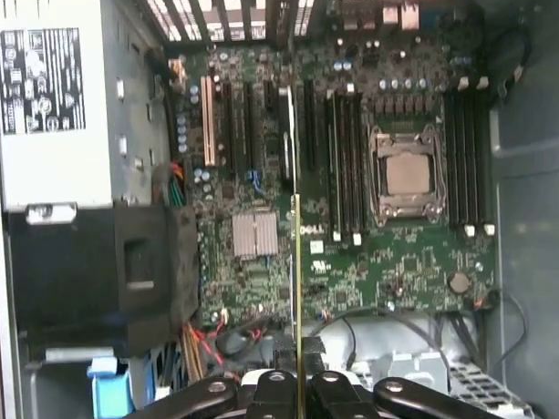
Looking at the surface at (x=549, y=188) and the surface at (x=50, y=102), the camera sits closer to the surface at (x=50, y=102).
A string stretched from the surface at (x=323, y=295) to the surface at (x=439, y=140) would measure 200mm.
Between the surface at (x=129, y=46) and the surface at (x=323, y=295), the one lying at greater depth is the surface at (x=323, y=295).
